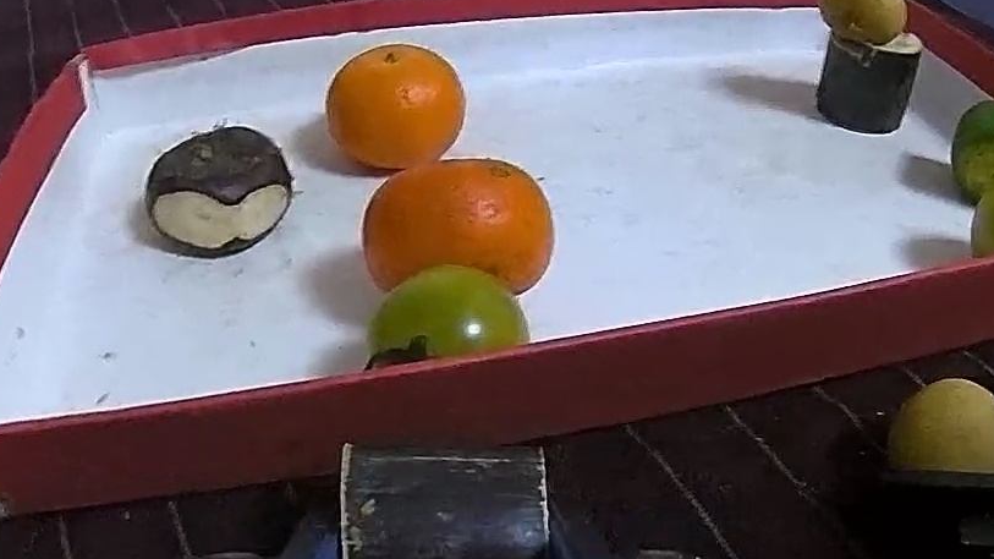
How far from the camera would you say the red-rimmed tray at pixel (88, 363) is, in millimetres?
215 millimetres
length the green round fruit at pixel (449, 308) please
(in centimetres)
2.9 centimetres
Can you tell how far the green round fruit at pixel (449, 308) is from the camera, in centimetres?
17.7 centimetres
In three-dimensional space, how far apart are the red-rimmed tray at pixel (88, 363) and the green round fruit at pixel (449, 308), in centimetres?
9.8 centimetres
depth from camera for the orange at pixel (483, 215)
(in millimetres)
198 millimetres
